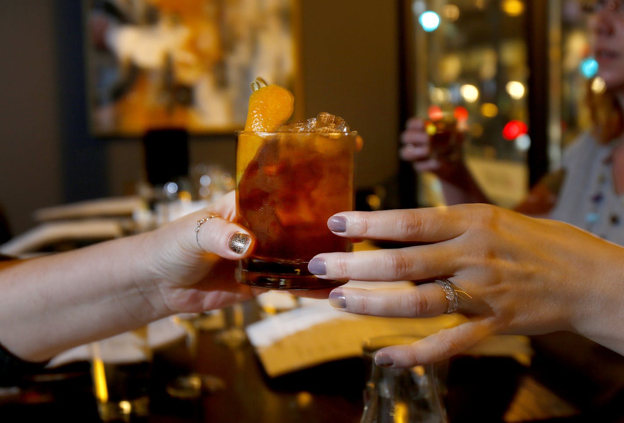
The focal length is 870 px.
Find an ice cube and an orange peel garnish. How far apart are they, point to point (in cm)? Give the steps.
Ice cube: pixel (317, 125), depth ≈ 52.3 cm
Orange peel garnish: pixel (263, 119), depth ≈ 52.6 cm
Offset across the image ≈ 3.3 cm
Depth offset = 52.6 − 52.3 = 0.3 cm
Straight-line distance = √(offset across the image² + depth offset²) = √(3.3² + 0.3²) = 3.3 cm
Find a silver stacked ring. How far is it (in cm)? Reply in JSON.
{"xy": [449, 295], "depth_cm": 49.2}
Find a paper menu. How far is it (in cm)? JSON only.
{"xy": [349, 335], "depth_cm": 71.0}
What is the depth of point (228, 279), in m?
0.64
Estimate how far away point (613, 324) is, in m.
0.53
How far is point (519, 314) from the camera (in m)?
0.50
